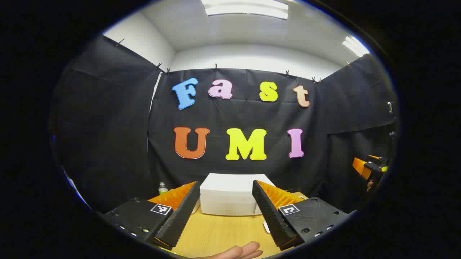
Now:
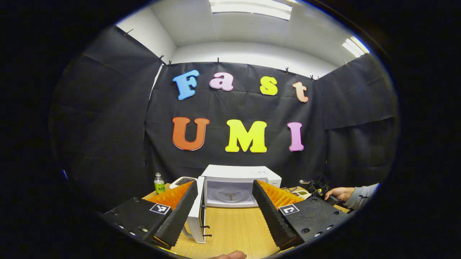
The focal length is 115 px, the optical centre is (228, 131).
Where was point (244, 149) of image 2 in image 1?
[244, 157]
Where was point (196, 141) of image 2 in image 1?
[197, 150]
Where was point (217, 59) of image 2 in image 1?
[215, 66]
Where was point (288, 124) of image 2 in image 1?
[288, 131]
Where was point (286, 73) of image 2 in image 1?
[286, 77]
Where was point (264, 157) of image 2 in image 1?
[263, 165]
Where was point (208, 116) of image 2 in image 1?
[208, 125]
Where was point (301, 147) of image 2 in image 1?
[301, 154]
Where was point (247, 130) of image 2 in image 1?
[246, 138]
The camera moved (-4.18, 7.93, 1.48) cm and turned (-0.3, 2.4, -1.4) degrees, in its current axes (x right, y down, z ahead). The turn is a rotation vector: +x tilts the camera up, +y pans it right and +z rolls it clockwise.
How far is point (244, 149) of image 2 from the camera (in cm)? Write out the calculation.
In image 1: (244, 157)
Lens distortion: too large to triangulate
Estimated depth ~ 91.9 cm
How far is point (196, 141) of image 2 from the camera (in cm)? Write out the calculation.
In image 1: (197, 150)
Lens distortion: small
With the camera's turn undone = (197, 150) rotated by (0.3, -2.4, 1.4) degrees = (191, 149)
Shift in y = 149 - 141 = 8 px, too small to triangulate
Estimated depth ~ 89.1 cm
